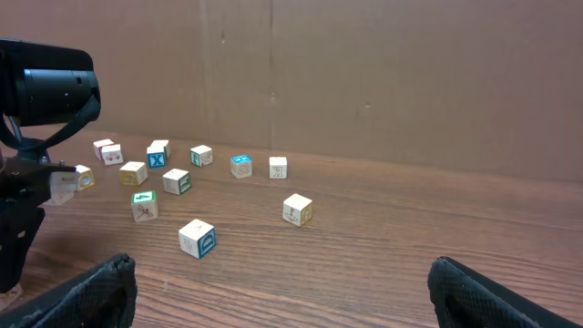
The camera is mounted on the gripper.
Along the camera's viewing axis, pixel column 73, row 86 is 10.0 inches out.
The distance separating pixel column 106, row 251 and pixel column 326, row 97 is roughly 17.5 inches.
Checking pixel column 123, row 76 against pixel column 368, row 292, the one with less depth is pixel column 368, row 292.
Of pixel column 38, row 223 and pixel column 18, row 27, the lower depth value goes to pixel column 38, row 223.
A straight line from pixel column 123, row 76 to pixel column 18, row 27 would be 11.0 inches long.
